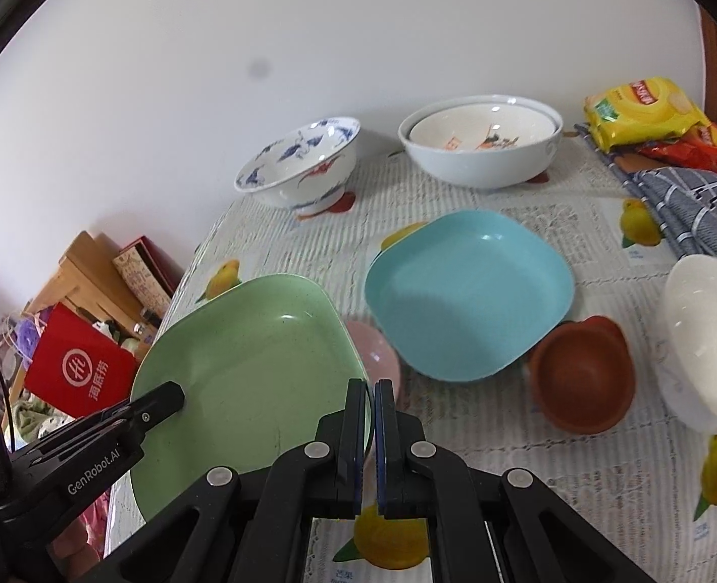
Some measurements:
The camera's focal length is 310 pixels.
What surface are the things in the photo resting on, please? A table with a lemon-patterned cloth.
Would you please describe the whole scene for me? A black gripper holds a pale green plate upright by its rim over a table covered with a lemon-patterned cloth. Around it are a blue rounded-square plate, a small brown bowl, a partly hidden pink dish and several white bowls, some of them decorated. Yellow and red packets and a dark checked cloth lie at the right, while a red bag and assorted items are at the left, with a plain pale wall behind.
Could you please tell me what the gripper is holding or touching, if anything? The gripper is holding a pale green plate by its edge.
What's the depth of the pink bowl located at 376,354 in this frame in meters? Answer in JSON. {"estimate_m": 0.189}
